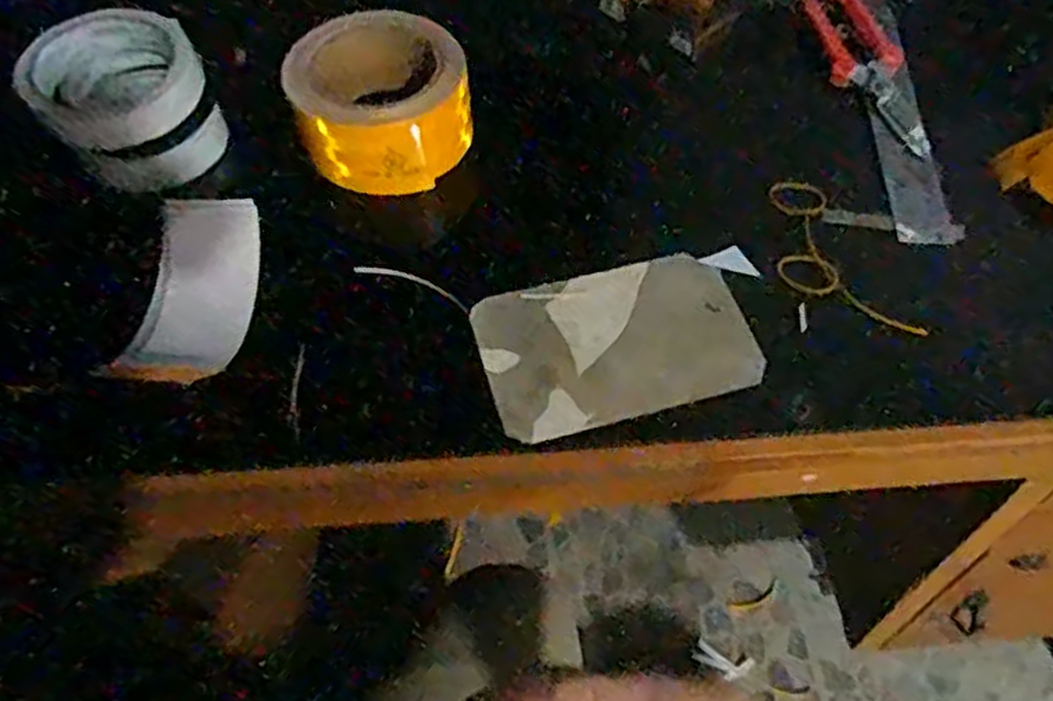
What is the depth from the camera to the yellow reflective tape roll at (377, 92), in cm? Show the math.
Opposite edges: (283, 94), (470, 94)
Physical size across the line of sight ≈ 11.9 cm
Size in the image = 470 - 283 = 187 px
Focal length ≈ 830 px
Distance from the camera = focal length * physical size / size in the image = 830 * 11.9 / 187 = 52.8 cm
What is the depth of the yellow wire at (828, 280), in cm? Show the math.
Opposite edges: (790, 181), (909, 337)
Physical size across the line of sight ≈ 11.9 cm
Size in the image = sqrt((909 - 790)^2 + (337 - 181)^2) = 196 px
Distance from the camera = focal length * physical size / size in the image = 830 * 11.9 / 196 = 50.4 cm
